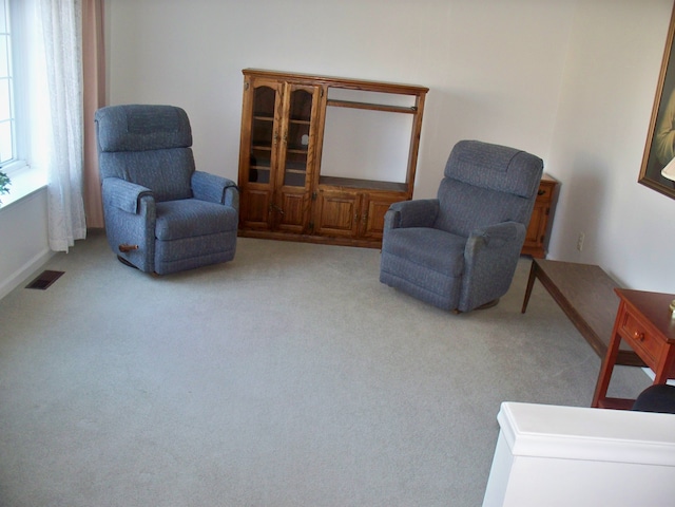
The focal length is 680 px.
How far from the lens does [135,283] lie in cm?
420

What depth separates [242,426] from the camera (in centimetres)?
280

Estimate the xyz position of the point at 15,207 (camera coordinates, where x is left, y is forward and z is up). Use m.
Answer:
(1.88, 3.95, 0.27)

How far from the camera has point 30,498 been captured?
2.27 meters

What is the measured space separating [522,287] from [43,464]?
3.39 m

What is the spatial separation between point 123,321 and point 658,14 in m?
3.54

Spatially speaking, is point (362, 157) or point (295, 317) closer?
point (295, 317)

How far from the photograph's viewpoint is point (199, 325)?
12.1ft

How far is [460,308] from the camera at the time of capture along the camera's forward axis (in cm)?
411

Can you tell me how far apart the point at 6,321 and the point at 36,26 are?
6.22 ft

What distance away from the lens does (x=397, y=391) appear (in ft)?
10.5

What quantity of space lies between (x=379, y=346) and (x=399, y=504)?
4.24ft

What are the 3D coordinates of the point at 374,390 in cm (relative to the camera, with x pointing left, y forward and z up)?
(-18, 319, -64)

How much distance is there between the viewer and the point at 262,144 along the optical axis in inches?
204

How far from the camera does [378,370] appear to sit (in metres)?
3.39

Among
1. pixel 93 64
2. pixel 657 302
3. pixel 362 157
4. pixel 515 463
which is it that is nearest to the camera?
pixel 515 463

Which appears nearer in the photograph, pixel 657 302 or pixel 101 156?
pixel 657 302

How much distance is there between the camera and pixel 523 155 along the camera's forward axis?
4.35 metres

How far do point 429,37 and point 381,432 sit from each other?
3625 mm

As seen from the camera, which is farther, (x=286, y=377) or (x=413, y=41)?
(x=413, y=41)

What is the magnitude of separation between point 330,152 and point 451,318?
2.10 metres

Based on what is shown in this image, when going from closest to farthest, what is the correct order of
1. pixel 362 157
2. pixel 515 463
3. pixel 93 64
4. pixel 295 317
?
pixel 515 463
pixel 295 317
pixel 93 64
pixel 362 157

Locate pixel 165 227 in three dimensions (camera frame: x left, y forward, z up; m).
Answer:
(1.05, 4.14, 0.16)
